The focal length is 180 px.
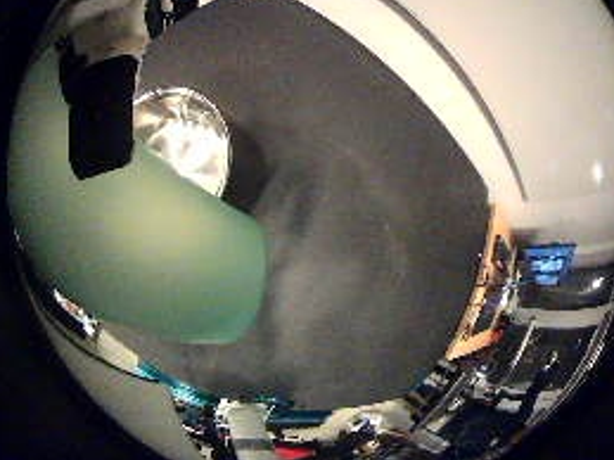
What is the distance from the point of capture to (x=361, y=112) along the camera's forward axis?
0.995 ft

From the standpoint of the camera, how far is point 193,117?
20.1cm

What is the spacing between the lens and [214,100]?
0.237 metres

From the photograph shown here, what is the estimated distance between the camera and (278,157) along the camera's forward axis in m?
0.275

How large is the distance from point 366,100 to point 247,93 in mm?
252

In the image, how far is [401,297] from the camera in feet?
1.185

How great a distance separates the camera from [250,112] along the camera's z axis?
0.835 feet

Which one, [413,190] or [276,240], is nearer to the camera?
[276,240]

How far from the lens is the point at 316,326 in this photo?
1.040 ft

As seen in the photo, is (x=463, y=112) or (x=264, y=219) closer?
(x=264, y=219)

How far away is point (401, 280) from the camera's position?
0.357 m

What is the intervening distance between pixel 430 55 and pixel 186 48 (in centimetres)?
60.7

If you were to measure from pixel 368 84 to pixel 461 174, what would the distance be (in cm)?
38.8

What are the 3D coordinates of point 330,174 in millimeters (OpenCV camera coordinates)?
(41, -96, 299)

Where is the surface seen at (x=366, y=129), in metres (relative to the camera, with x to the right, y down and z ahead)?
(0.120, -0.199, 0.309)

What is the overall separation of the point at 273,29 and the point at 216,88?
0.215 meters

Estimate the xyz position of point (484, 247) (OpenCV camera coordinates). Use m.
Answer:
(0.611, 0.117, 0.462)

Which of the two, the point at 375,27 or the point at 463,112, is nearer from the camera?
the point at 375,27

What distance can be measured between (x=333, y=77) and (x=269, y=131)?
7.69 inches

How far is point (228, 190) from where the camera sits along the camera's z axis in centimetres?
26.2

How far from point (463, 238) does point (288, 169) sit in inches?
20.38
